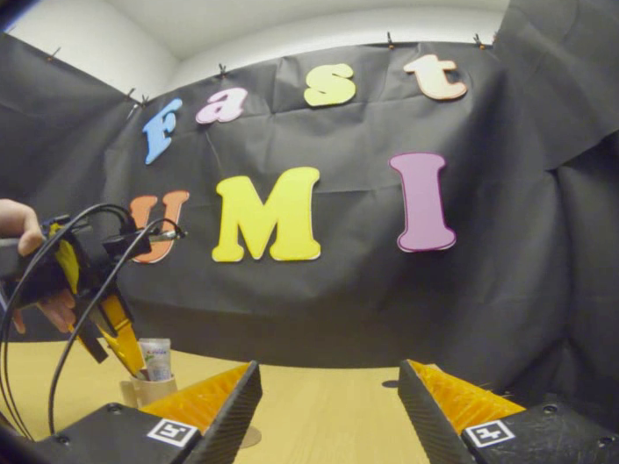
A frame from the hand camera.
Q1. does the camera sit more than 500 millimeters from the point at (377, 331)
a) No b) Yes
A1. b) Yes

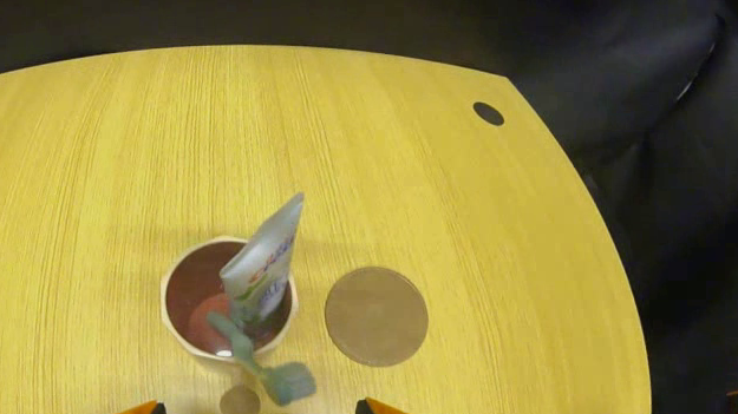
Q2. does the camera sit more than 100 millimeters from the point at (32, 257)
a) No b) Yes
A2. b) Yes

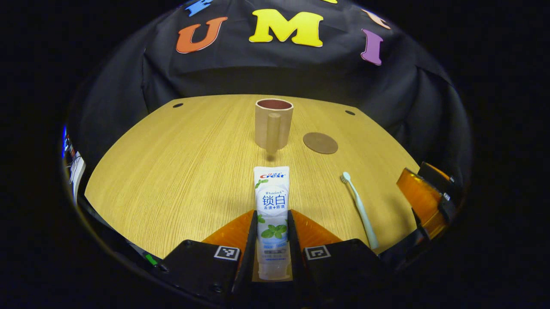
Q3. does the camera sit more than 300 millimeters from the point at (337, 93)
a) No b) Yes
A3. b) Yes

